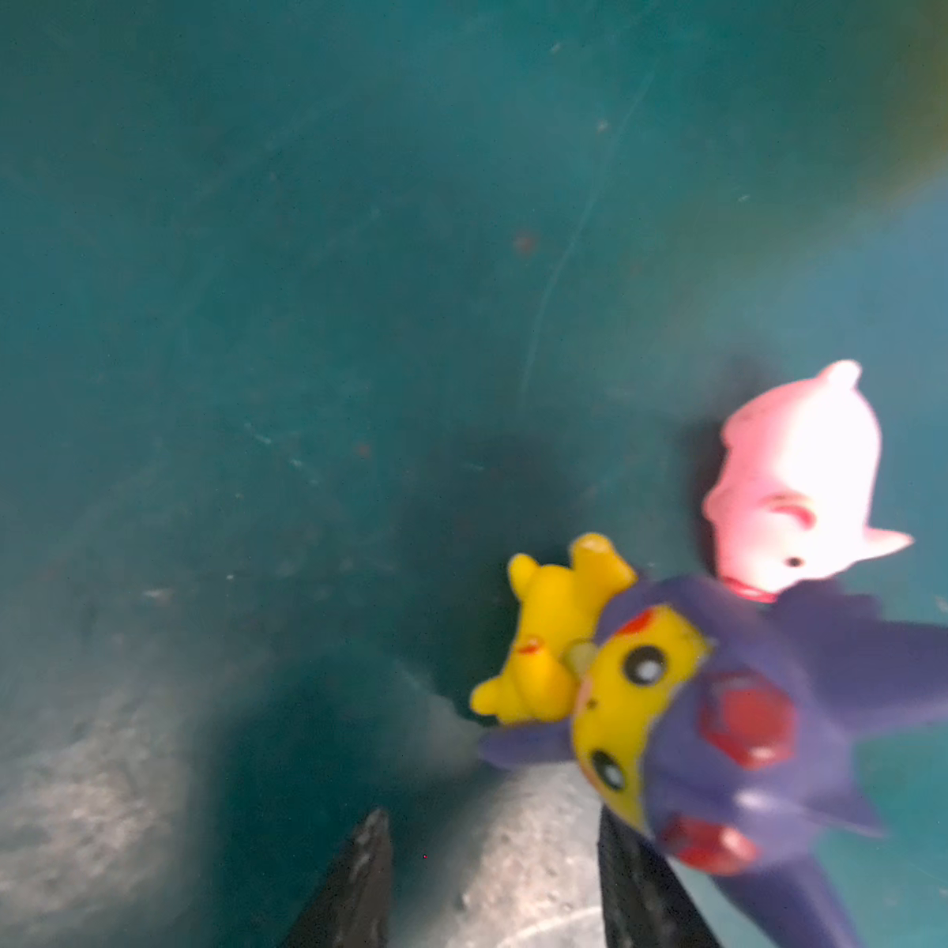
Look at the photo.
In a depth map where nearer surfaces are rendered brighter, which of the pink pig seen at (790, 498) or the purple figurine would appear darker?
the pink pig
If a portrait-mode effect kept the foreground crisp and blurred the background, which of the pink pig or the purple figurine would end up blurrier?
the pink pig
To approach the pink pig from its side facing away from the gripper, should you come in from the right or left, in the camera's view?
right
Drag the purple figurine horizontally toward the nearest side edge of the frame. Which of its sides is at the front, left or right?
right
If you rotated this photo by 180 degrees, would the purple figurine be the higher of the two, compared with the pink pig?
yes
